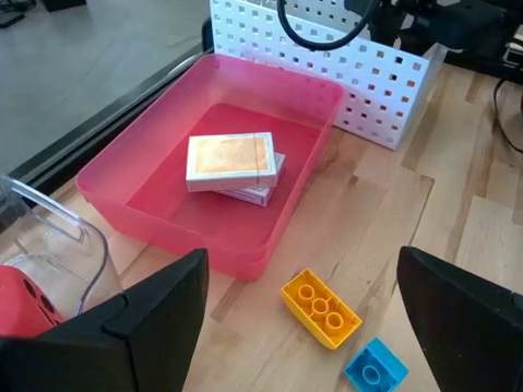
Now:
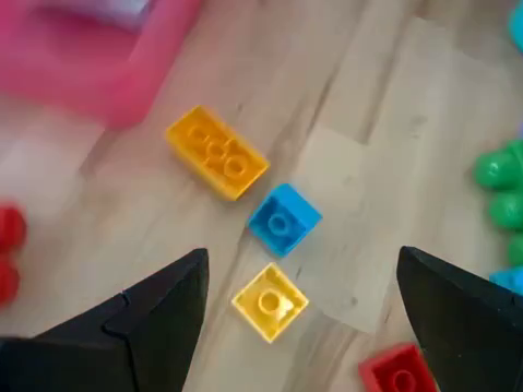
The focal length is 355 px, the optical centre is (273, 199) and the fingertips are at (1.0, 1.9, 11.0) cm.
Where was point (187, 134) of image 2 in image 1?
[297, 291]
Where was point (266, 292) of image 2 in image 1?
out of view
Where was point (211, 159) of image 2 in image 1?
[315, 314]
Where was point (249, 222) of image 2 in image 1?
[345, 369]
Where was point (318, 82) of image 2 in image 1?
[396, 250]
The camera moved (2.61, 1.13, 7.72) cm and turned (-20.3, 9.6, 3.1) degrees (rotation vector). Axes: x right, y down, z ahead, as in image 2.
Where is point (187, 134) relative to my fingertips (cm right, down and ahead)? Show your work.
In image 1: (297, 291)
Lens distortion: small
Corrected for the turn = (297, 291) rotated by (20.3, -9.6, -3.1) degrees = (238, 163)
Parallax in x = 238 - 187 = 51 px
Pixels from centre = 238 - 273 = -35 px
Depth = (focal length * move right - pixels from centre * move ahead) / parallax = (355 * 2.61 - (-35) * 7.72) / 51 = (926.55 - (-270.2)) / 51 = 1196.75 / 51 = 23.5 cm
Right of the camera = (x - centre x) * depth / focal length = (187 - 273) * 23.5 / 355 = -5.7 cm
Down from the camera = (y - centre y) * depth / focal length = (134 - 199) * 23.5 / 355 = -4.3 cm
Offset = (right, down, depth) - fingertips = (-5.7, -4.3, 23.5) - (1.0, 1.9, 11.0) = (-6.7, -6.2, 12.5) cm
Between the fingers? no
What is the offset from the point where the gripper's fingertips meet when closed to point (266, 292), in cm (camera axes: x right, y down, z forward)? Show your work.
In image 1: out of view, so can't triangulate
Estimated depth ≈ 20.0 cm
Right of the camera = (x - centre x) * depth / focal length = (266 - 273) * 20.0 / 355 = -0.4 cm
Down from the camera = (y - centre y) * depth / focal length = (292 - 199) * 20.0 / 355 = 5.2 cm
Offset = (right, down, depth) - fingertips = (-0.4, 5.2, 20.0) - (1.0, 1.9, 11.0) = (-1.4, 3.3, 9.0) cm
Between the fingers? no
